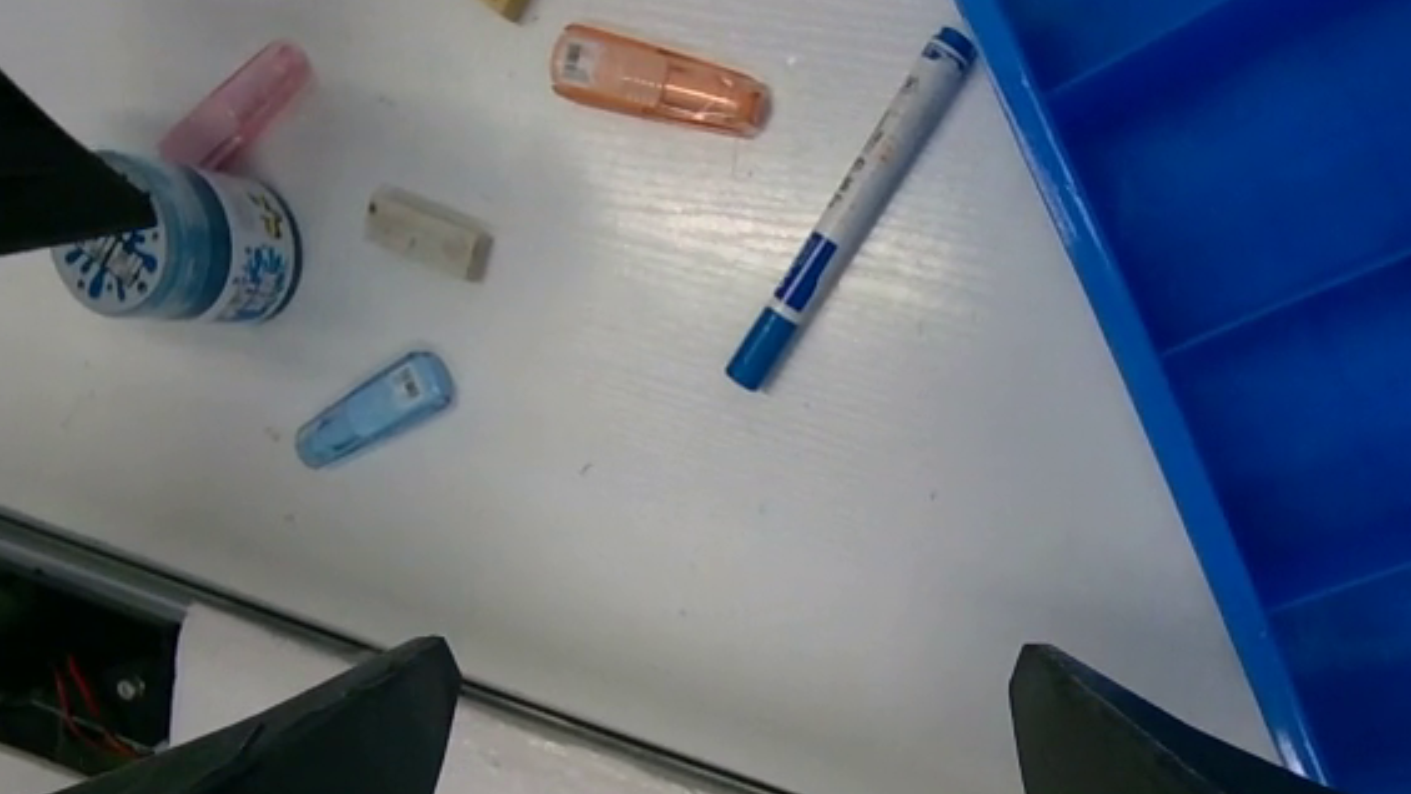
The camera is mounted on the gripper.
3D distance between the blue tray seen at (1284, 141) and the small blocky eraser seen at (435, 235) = 32 cm.
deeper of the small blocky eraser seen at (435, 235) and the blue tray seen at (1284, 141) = The small blocky eraser.
